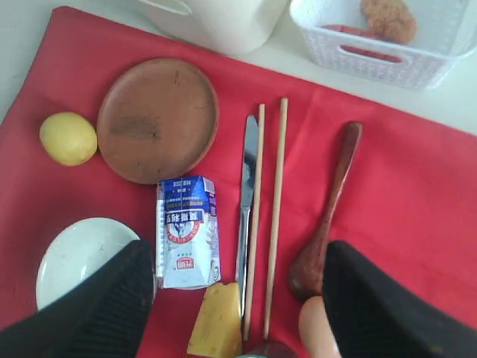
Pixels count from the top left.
**Question:** From the camera's view, which way should the gripper move to reach the lemon at (68, 138): right or left?
a: left
b: right
**Answer:** a: left

**Question:** If a pointer landed on the lemon at (68, 138) when it was meant for the yellow cheese-like block at (216, 338), which direction would correct it, left or right?
a: left
b: right
**Answer:** b: right

